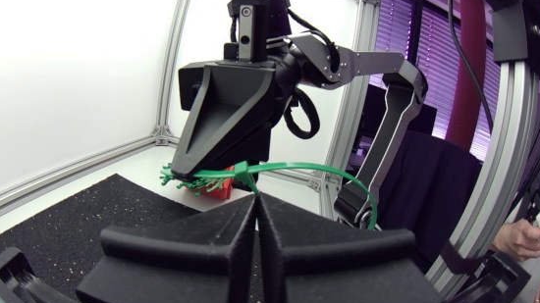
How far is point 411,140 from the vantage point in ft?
2.725

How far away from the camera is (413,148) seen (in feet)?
2.700

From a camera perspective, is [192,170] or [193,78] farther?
[193,78]

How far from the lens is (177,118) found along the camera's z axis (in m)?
0.879

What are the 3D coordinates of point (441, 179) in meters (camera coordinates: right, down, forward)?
(0.729, 0.132, 0.735)

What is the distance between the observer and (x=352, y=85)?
0.709m

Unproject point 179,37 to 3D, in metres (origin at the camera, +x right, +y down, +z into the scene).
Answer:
(-0.369, -0.465, 0.771)

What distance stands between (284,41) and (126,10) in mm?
636

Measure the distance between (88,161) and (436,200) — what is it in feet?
4.236

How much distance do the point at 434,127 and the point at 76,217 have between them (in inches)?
125.28

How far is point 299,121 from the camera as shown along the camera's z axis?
2.649 feet

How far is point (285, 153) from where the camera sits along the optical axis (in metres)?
0.849

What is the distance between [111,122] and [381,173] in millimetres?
784

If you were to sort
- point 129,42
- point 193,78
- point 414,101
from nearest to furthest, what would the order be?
point 193,78 → point 414,101 → point 129,42

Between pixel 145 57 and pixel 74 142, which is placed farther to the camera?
pixel 145 57

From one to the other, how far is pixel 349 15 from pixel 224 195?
74.5 cm

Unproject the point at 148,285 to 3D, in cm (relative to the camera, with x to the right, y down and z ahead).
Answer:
(-2.1, 2.4, 3.0)

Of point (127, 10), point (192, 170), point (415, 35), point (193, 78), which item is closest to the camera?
point (192, 170)

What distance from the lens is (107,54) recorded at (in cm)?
49.8

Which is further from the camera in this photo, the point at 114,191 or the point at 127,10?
the point at 127,10

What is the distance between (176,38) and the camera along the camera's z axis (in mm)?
761

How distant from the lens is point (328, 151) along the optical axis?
80.6 cm

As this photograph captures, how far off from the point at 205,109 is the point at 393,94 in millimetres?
385
